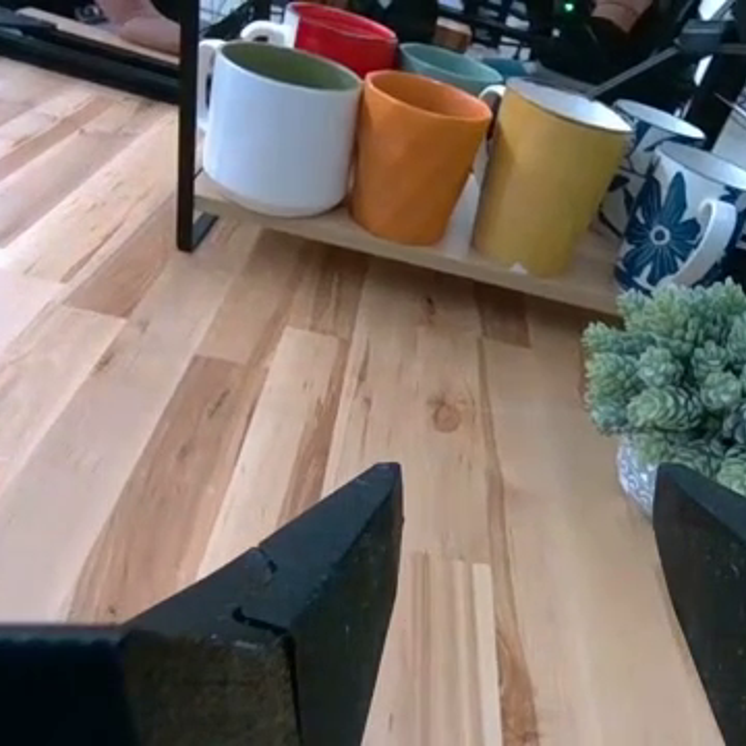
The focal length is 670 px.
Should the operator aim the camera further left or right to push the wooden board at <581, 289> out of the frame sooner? Left.
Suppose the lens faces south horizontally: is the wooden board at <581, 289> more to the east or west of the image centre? West.
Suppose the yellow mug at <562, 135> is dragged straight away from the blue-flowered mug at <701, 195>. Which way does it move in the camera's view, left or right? Left.
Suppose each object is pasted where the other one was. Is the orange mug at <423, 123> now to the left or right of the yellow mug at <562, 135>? Right.
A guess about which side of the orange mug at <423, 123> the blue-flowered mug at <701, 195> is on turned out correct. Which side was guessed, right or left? Right.
